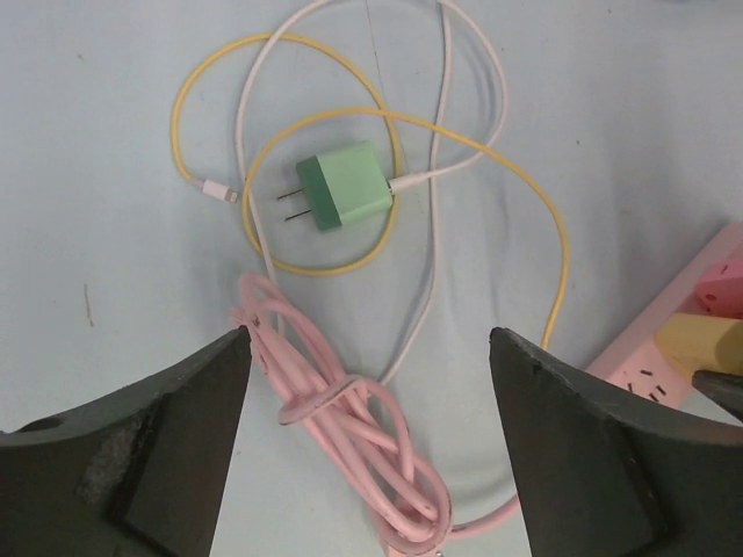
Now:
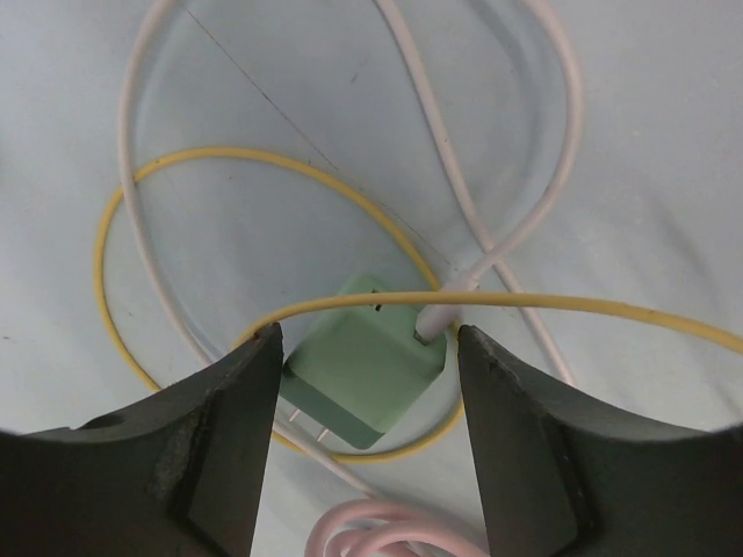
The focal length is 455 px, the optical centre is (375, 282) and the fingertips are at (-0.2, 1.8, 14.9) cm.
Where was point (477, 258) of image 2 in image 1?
[425, 170]
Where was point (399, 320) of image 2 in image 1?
[383, 170]
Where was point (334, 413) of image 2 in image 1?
[322, 197]
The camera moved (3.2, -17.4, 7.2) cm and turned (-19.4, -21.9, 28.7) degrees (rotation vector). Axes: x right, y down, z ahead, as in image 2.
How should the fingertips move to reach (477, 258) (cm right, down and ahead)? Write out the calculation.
Match in image 1: (425, 170)
Lens distortion: small
Without the rotation = (425, 170) rotated by (19.4, 21.9, -28.7) degrees = (510, -100)
Shift in y = -100 - 258 = -358 px
Pixels from centre = -100 - 282 = -382 px
Depth = (focal length * move down - pixels from centre * move ahead) / shift = (455 * (-17.4) - (-382) * 7.2) / (-358) = (-7917 - (-2750.4)) / (-358) = -5166.6 / (-358) = 14.4 cm
Right of the camera = (x - centre x) * depth / focal length = (477 - 375) * 14.4 / 455 = 3.2 cm
Down from the camera = (y - centre y) * depth / focal length = (258 - 282) * 14.4 / 455 = -0.8 cm
Offset = (right, down, depth) - fingertips = (3.2, -0.8, 14.4) - (-0.2, 1.8, 14.9) = (3.4, -2.6, -0.5) cm
Between the fingers? no
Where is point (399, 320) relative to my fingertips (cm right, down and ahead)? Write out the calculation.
Match in image 1: (383, 170)
Lens distortion: small
Without the rotation = (383, 170) rotated by (19.4, 21.9, -28.7) degrees = (462, -60)
Shift in y = -60 - 320 = -380 px
Pixels from centre = -60 - 282 = -342 px
Depth = (focal length * move down - pixels from centre * move ahead) / shift = (455 * (-17.4) - (-342) * 7.2) / (-380) = (-7917 - (-2462.4)) / (-380) = -5454.6 / (-380) = 14.4 cm
Right of the camera = (x - centre x) * depth / focal length = (399 - 375) * 14.4 / 455 = 0.8 cm
Down from the camera = (y - centre y) * depth / focal length = (320 - 282) * 14.4 / 455 = 1.2 cm
Offset = (right, down, depth) - fingertips = (0.8, 1.2, 14.4) - (-0.2, 1.8, 14.9) = (1.0, -0.6, -0.5) cm
Between the fingers? yes
